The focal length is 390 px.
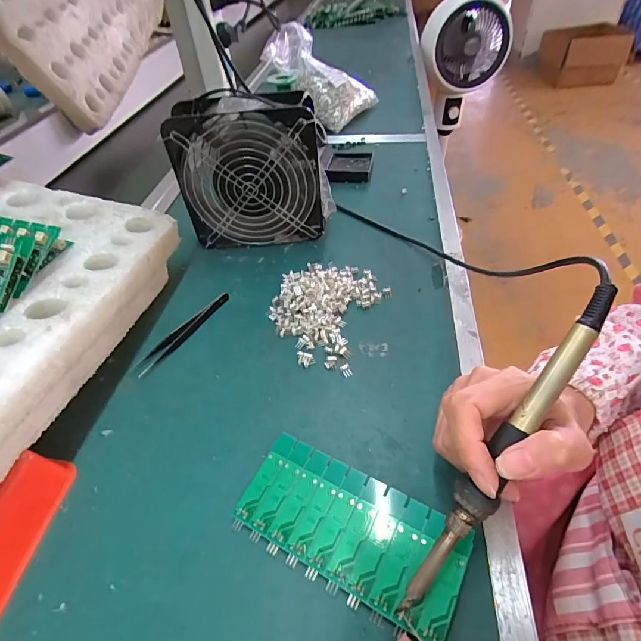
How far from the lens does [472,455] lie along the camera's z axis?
0.661ft

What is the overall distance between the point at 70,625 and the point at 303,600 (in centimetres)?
13.6

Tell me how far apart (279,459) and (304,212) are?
282 millimetres

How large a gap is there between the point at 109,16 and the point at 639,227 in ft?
6.571

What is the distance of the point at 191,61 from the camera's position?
22.16 inches

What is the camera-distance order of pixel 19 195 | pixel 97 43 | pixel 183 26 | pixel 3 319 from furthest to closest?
pixel 97 43, pixel 183 26, pixel 19 195, pixel 3 319

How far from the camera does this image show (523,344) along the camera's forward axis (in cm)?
136.2

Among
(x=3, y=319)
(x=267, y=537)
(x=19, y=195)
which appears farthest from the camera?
(x=19, y=195)

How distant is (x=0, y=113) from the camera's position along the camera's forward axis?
812mm

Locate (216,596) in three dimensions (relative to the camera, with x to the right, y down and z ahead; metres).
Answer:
(-0.062, 0.164, 0.234)

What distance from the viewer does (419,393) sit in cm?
32.0

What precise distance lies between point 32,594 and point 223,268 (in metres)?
0.314

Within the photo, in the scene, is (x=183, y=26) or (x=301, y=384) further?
(x=183, y=26)

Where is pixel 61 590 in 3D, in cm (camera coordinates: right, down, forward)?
(-15.8, 16.5, 24.0)

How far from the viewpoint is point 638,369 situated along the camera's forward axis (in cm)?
27.2

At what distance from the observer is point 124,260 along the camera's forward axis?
0.346m

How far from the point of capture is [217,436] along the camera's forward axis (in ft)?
1.011

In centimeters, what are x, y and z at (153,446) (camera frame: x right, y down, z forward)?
(-12.9, 9.7, 30.4)

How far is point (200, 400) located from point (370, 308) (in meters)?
0.180

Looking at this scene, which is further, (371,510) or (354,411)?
(354,411)

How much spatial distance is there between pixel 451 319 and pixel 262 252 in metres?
0.225

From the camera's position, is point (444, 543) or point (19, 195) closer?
point (444, 543)

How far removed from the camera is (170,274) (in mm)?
438
